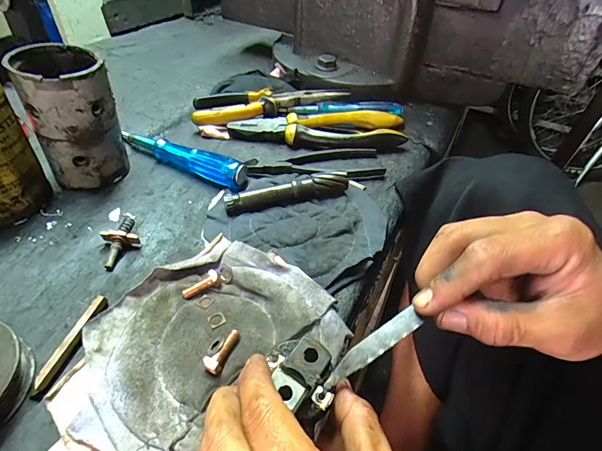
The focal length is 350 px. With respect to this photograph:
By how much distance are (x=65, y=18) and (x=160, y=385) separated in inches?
31.07

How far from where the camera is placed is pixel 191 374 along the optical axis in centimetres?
21.7

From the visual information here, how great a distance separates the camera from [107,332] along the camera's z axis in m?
0.236

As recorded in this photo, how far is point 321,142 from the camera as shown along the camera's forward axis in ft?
1.323

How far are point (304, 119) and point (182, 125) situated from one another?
6.07 inches

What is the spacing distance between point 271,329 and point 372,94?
1.160ft

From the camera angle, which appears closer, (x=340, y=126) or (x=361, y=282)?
(x=361, y=282)

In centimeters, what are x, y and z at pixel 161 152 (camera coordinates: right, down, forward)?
(-14.7, -7.7, 37.3)

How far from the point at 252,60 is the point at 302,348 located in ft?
1.752

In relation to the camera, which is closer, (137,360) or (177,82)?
(137,360)

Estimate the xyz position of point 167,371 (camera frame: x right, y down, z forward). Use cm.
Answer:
(-8.3, 9.0, 21.9)

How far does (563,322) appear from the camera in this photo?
0.606 feet

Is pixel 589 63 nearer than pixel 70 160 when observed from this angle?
No

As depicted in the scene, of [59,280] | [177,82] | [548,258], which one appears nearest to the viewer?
[548,258]

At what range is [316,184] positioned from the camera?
33.0 cm

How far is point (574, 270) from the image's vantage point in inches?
7.40

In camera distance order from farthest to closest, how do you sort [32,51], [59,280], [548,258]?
[32,51]
[59,280]
[548,258]

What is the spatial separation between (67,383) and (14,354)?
0.034m

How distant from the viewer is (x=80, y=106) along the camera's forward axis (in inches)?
11.13

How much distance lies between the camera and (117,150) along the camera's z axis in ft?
1.096

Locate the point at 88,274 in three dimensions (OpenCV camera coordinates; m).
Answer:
(-0.162, 0.037, 0.270)

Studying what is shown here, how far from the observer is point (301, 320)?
24.5cm

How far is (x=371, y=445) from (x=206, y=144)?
1.143ft
